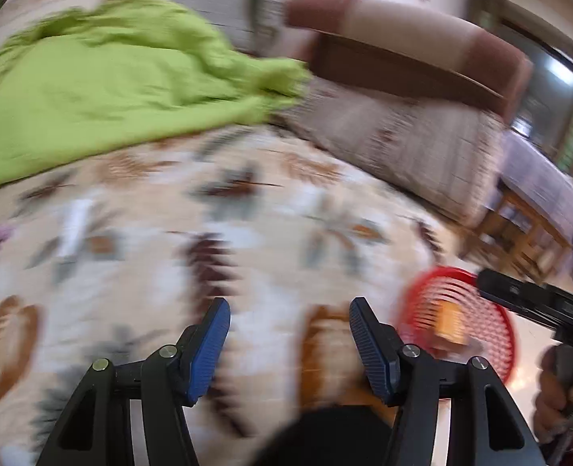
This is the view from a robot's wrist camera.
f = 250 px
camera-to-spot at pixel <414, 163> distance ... 46.3 centimetres.
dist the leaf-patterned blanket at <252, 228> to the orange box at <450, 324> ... 31.9 centimetres.
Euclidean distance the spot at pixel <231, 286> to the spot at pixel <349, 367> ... 14.9 centimetres.
